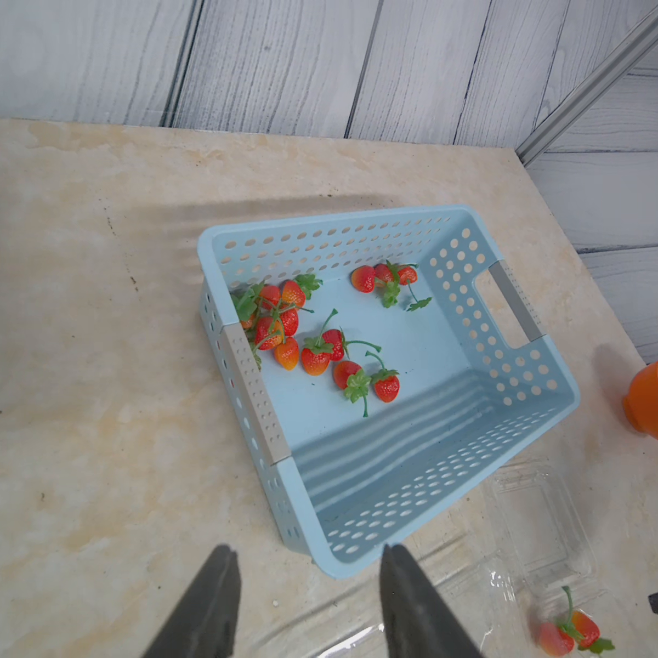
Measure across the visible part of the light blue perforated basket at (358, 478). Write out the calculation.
True span ≈ 20.6 cm
Edge pixels: (337, 214), (446, 508)
Apparent span = sqrt((446 - 337)^2 + (508 - 214)^2) = 314 px
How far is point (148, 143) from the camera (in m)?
0.34
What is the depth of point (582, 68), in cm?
57.8
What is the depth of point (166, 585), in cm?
22.3
